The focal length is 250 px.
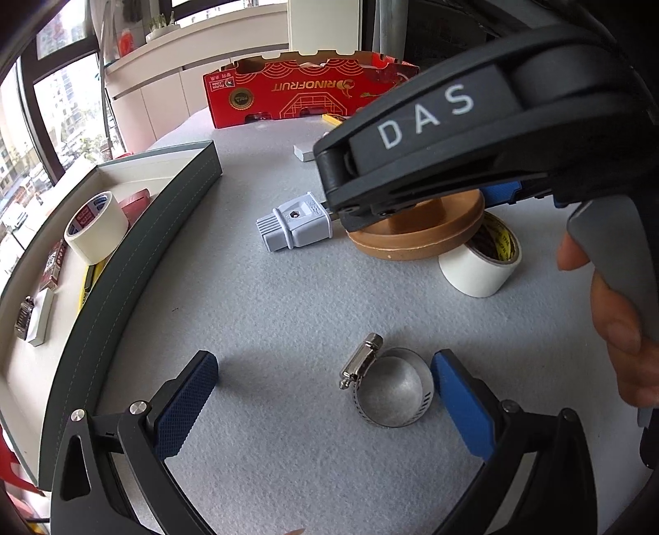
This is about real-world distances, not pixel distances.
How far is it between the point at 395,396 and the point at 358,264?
0.253 ft

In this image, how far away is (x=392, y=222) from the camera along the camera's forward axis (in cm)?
11.6

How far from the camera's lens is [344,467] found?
85 millimetres

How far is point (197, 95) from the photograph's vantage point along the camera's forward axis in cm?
87.9

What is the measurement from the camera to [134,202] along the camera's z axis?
6.64 inches

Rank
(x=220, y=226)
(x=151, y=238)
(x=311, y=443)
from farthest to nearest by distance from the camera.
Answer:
(x=220, y=226) > (x=151, y=238) > (x=311, y=443)

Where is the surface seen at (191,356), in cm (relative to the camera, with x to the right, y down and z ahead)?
(-6.8, 3.9, 11.4)

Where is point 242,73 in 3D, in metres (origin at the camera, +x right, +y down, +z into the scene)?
(-0.103, -0.266, 0.231)

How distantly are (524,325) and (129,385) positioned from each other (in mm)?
235

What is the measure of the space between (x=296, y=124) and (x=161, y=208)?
0.724 ft

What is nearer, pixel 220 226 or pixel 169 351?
pixel 169 351

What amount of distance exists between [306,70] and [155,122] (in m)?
1.339

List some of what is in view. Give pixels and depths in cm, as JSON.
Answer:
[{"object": "steel hose clamp", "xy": [385, 382], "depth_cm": 10.7}]

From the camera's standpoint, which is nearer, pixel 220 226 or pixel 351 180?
pixel 351 180

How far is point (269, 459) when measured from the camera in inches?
3.43

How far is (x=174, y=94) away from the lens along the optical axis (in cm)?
85.5

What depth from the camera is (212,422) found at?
0.095m

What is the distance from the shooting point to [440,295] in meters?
0.133
